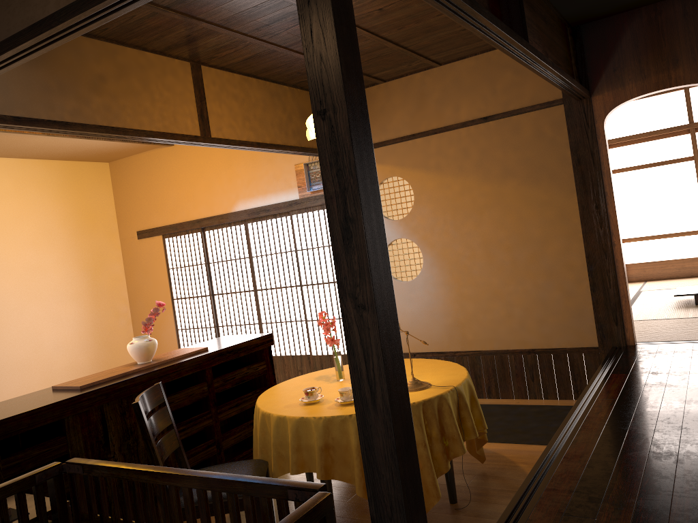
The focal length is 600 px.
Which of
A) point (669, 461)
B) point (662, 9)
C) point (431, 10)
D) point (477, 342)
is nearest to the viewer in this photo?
point (669, 461)

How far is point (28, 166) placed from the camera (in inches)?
274

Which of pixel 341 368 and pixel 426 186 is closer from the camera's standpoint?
pixel 341 368

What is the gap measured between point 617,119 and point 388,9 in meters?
10.00

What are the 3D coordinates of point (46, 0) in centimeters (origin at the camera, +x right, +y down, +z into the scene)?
(-105, -84, 209)

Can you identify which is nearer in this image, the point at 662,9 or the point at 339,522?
the point at 339,522

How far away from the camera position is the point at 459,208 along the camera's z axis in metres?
5.45

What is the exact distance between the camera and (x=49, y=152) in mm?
6783

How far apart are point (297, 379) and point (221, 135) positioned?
6.26 feet

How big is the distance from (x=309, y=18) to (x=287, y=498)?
126 centimetres

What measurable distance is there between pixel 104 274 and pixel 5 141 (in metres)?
2.18

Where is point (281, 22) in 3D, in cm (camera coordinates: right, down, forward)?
(-44, -144, 392)

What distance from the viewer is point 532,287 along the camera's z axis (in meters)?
5.17

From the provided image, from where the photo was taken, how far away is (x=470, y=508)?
3.38 metres

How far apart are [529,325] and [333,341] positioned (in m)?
2.12

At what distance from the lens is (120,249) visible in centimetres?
788

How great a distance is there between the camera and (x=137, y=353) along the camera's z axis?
3.83m

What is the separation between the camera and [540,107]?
5018mm

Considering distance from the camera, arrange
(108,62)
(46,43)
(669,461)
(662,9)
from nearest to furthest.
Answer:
(46,43)
(669,461)
(108,62)
(662,9)

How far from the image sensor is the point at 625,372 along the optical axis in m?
4.07

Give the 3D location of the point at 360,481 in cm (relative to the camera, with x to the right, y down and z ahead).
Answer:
(6, 119, 302)

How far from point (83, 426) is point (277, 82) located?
322 centimetres

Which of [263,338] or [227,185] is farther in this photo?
[227,185]
